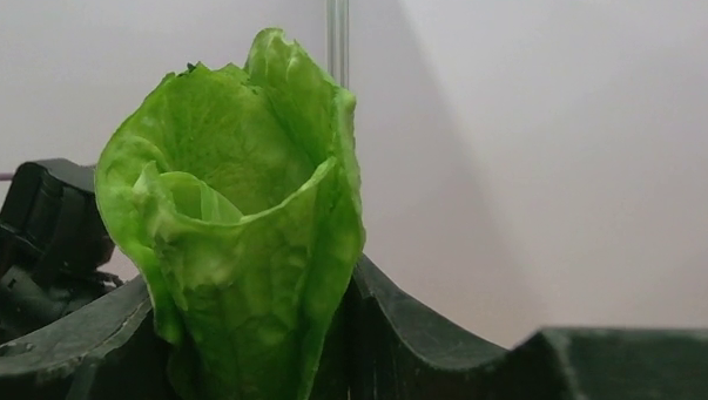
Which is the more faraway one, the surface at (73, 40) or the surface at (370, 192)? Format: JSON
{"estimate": "surface at (370, 192)"}
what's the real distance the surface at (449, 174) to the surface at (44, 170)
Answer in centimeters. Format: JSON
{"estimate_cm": 63.5}
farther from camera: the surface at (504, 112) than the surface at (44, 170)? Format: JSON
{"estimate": true}
